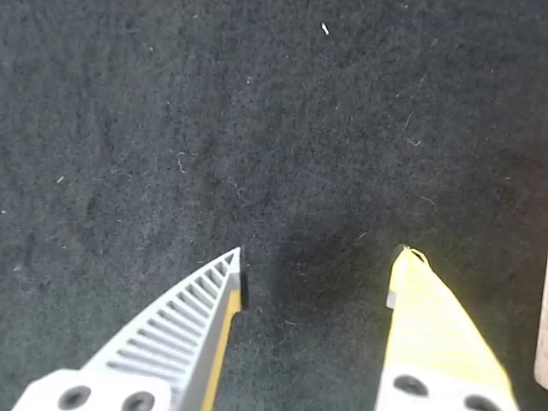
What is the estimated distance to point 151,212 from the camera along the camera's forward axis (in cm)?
14.6

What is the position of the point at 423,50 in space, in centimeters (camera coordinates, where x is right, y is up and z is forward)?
(5.5, 5.2, 13.4)

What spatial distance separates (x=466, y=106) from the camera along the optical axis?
0.436 ft

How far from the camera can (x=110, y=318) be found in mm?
149

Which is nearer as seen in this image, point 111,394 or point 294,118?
point 111,394

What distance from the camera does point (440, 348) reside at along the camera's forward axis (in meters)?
0.092

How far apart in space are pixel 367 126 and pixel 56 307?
0.446 feet

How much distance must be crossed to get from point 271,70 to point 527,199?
0.098 m

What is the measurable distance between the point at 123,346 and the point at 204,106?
0.089 m

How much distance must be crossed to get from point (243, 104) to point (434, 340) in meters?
0.097

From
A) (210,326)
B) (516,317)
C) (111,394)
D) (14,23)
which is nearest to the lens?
(111,394)

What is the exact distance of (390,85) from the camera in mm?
136

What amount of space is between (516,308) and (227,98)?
4.87 inches

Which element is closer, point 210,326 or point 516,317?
point 210,326

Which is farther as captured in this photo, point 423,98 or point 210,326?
point 423,98

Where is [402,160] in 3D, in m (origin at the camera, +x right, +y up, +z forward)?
(0.048, 0.014, 0.135)

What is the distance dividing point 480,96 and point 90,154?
14.2 cm

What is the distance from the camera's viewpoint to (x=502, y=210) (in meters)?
0.132

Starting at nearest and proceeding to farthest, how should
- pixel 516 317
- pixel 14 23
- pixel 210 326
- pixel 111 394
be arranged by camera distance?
pixel 111 394, pixel 210 326, pixel 516 317, pixel 14 23

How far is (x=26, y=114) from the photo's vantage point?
0.152 metres

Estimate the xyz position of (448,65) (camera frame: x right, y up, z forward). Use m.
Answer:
(0.063, 0.046, 0.134)

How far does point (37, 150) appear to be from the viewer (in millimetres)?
152

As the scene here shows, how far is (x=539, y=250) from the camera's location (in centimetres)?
13.0
